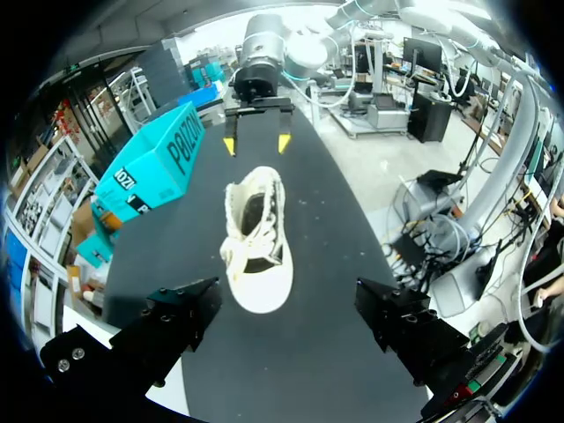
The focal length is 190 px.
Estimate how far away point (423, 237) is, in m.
0.844
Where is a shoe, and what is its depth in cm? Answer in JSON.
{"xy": [256, 238], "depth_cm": 23.3}
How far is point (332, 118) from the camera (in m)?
2.061
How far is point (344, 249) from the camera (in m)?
0.289
